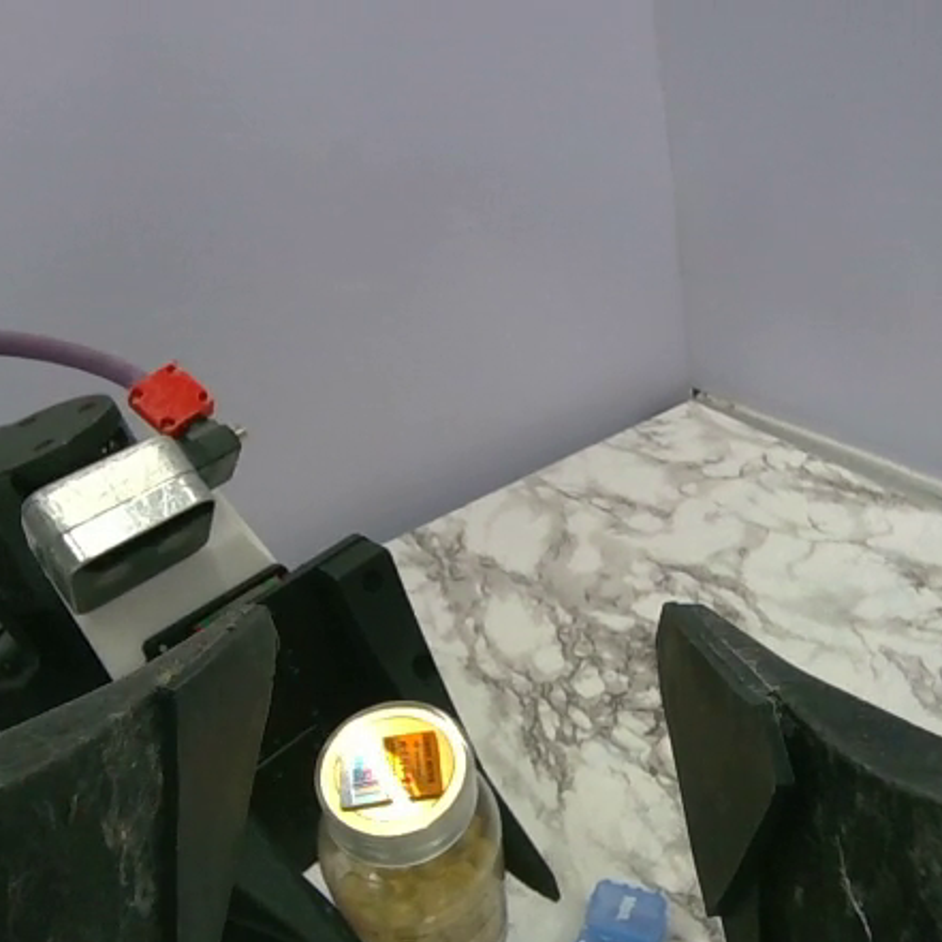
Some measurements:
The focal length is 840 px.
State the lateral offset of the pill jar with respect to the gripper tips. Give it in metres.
left 0.016 metres

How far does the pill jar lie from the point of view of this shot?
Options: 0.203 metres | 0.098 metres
0.203 metres

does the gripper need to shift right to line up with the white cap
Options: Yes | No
No

